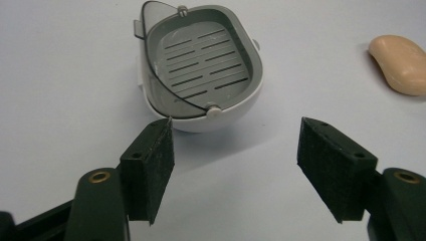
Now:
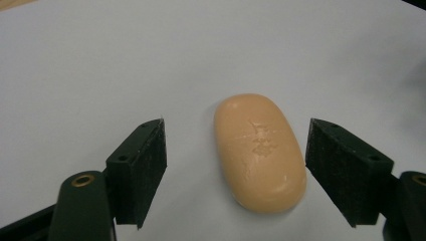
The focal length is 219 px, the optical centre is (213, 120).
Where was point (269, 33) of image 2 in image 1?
[393, 17]
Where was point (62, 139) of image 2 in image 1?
[269, 37]
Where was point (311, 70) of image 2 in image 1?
out of view
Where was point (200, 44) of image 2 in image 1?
[343, 12]
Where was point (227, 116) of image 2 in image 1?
[384, 41]
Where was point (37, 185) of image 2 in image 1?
[262, 53]
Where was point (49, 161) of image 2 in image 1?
[265, 45]
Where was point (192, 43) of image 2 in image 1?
[338, 11]
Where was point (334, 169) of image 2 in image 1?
on the gripper
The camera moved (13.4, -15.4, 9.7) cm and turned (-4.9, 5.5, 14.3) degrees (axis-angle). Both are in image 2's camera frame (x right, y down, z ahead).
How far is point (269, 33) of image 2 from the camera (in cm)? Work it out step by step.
Same point in image 1: (393, 17)
Lens distortion: small
Corrected for the turn = (393, 17) rotated by (4.9, -5.5, -14.3) degrees = (337, -38)
Shift in y = -38 - 33 = -71 px
Pixels from centre = -38 - 120 = -158 px
Depth = (focal length * move down - pixels from centre * move ahead) / shift = (219 * (-15.4) - (-158) * 9.7) / (-71) = (-3372.6 - (-1532.6)) / (-71) = -1840 / (-71) = 25.9 cm
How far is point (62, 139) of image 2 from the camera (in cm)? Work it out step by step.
Same point in image 1: (269, 37)
Lens distortion: small
Corrected for the turn = (269, 37) rotated by (4.9, -5.5, -14.3) degrees = (224, 7)
Shift in x = 224 - 62 = 162 px
Pixels from centre = 224 - 213 = 11 px
Depth = (focal length * move right - pixels from centre * move ahead) / shift = (219 * 13.4 - 11 * 9.7) / 162 = (2934.6 - 106.7) / 162 = 2827.9 / 162 = 17.5 cm
